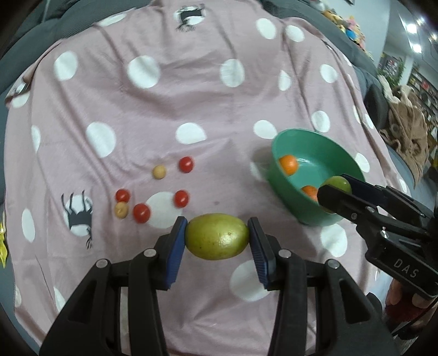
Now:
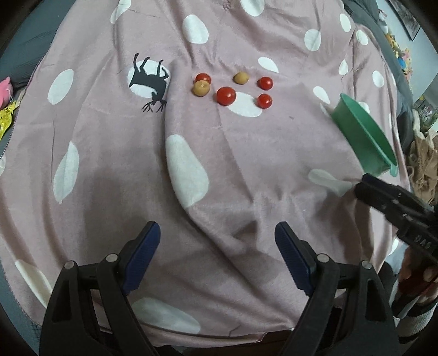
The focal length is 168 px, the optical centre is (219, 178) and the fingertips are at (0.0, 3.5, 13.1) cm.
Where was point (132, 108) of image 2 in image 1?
[79, 247]
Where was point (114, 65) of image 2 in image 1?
[53, 206]
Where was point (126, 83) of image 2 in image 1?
[66, 225]
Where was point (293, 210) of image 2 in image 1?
[198, 333]
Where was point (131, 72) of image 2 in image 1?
[65, 216]
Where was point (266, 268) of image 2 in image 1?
out of view
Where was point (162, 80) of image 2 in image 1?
[89, 214]
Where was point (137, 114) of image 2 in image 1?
[84, 252]
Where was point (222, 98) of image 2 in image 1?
[138, 217]
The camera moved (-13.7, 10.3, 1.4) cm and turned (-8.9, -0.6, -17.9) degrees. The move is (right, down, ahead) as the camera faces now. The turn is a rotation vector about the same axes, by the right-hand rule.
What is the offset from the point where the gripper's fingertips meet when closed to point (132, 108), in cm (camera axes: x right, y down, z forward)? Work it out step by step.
Match in image 1: (79, 247)
Lens distortion: too large to triangulate
Depth by eye ≈ 19.1 cm
Right of the camera ≈ -11.8 cm
Down from the camera ≈ -9.6 cm
Offset = (right, down, depth) − fingertips = (-11.8, -9.6, 19.1) − (0.0, 3.5, 13.1) = (-11.8, -13.1, 6.0) cm
Between the fingers? no
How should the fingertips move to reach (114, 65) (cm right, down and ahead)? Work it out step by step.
Match in image 1: (53, 206)
Lens distortion: too large to triangulate
Depth by eye ≈ 17.3 cm
Right of the camera ≈ -16.0 cm
Down from the camera ≈ -17.3 cm
Offset = (right, down, depth) − fingertips = (-16.0, -17.3, 17.3) − (0.0, 3.5, 13.1) = (-16.0, -20.8, 4.2) cm
Between the fingers? no
